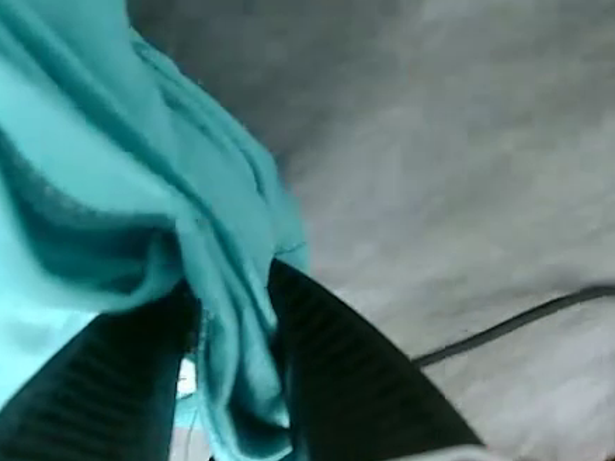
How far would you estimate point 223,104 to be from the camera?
13.3 cm

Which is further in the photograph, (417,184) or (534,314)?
(534,314)

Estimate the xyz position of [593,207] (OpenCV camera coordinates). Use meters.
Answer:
(0.070, -0.006, 0.160)

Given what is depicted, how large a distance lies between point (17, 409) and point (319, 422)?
42 mm

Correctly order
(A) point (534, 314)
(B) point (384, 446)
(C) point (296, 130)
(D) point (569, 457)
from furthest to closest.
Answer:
(D) point (569, 457) > (A) point (534, 314) > (C) point (296, 130) > (B) point (384, 446)

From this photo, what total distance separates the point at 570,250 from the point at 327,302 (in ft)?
0.28

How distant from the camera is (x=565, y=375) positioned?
0.715 ft

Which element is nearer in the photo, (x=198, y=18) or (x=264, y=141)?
(x=198, y=18)

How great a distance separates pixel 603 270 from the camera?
178 mm

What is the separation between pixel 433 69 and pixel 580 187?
0.171ft

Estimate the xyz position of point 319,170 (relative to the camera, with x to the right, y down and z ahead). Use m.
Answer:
(0.003, -0.014, 0.147)

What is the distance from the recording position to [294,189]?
151 millimetres

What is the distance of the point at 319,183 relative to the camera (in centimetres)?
15.0

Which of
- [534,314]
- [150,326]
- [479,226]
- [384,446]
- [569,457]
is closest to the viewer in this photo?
[384,446]

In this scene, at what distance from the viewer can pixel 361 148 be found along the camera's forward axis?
0.14 meters

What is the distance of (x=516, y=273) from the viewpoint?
0.18 m

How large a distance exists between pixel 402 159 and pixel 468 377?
100 mm

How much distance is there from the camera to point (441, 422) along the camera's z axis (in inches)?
3.52

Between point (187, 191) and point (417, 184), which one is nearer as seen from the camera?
point (187, 191)

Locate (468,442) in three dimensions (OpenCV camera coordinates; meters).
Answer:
(0.021, 0.027, 0.086)

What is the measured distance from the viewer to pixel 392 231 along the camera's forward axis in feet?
0.54

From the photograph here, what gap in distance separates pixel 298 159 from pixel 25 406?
78 millimetres

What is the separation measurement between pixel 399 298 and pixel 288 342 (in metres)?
0.08
